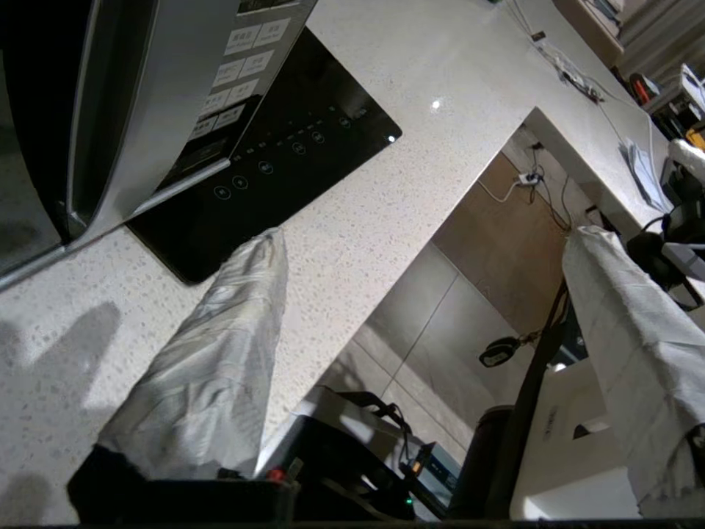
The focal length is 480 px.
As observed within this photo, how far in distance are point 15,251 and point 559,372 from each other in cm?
49.8

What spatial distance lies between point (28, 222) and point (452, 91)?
0.523 meters

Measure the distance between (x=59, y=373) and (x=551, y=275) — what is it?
83.38 inches

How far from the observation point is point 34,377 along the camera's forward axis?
0.820 ft

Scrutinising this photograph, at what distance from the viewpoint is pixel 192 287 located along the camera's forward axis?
0.321 meters

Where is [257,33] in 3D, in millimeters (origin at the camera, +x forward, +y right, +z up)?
(221, -43, 105)

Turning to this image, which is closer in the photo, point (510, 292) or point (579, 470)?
point (579, 470)

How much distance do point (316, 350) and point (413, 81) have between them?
395mm

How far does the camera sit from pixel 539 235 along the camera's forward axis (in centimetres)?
218.5

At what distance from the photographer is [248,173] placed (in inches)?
15.09

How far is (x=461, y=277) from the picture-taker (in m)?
1.749

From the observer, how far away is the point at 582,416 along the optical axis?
42.6 centimetres

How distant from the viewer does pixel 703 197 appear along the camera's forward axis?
22.61 inches

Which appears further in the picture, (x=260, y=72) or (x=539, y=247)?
(x=539, y=247)

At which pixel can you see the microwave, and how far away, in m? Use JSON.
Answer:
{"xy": [133, 110], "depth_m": 0.161}

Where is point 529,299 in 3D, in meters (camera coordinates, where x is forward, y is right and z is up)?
(1.929, 0.737, -0.146)

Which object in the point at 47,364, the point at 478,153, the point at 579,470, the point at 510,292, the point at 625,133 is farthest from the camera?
the point at 510,292

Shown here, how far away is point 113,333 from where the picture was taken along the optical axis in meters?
0.280
